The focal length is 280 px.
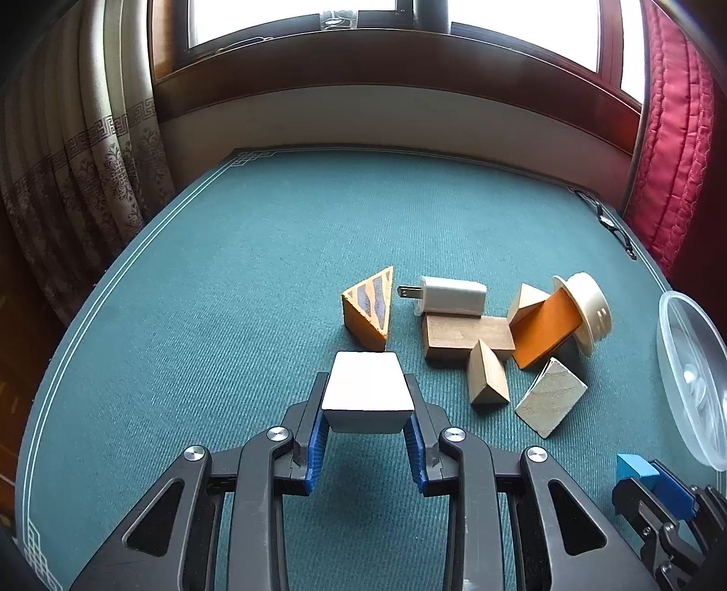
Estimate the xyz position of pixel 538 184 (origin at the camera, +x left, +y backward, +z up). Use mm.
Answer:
(-301, -382, 214)

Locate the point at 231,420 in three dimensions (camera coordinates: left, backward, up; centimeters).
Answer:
(7.8, -14.3, -6.6)

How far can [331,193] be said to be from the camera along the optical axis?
318mm

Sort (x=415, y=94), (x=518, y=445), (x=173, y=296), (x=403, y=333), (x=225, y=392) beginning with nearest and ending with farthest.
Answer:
(x=518, y=445)
(x=225, y=392)
(x=403, y=333)
(x=173, y=296)
(x=415, y=94)

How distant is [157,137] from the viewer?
405mm

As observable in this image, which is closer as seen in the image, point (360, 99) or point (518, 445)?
point (518, 445)

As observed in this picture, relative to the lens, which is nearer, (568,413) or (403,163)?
(568,413)

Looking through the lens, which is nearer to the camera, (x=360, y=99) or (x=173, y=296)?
(x=173, y=296)

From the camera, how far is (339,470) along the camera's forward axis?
128mm

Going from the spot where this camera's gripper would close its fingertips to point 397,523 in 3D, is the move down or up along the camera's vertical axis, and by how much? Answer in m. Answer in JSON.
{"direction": "down", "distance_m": 0.073}

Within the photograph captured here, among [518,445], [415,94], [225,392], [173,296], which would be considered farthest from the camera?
[415,94]

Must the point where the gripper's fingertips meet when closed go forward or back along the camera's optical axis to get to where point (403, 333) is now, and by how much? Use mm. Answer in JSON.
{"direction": "forward", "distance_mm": 56}

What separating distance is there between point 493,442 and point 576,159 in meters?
0.575

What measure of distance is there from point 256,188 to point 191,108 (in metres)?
0.337

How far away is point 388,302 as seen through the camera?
0.165 metres

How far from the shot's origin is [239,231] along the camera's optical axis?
27.0cm

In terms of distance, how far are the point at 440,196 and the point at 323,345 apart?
24.4 centimetres

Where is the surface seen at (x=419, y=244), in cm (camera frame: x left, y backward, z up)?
(-5.1, -25.2, 5.9)

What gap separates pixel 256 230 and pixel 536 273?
283 mm

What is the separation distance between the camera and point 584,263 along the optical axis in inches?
9.61

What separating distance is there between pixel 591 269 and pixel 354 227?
0.271m

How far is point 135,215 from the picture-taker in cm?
45.1

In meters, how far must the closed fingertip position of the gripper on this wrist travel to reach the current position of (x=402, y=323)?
0.072

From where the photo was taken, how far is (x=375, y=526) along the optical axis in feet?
0.354

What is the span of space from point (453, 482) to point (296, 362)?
0.414 feet

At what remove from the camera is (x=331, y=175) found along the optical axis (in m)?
0.355

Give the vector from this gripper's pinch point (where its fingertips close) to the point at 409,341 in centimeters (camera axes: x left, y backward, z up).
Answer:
(-3.0, -5.2, 1.3)
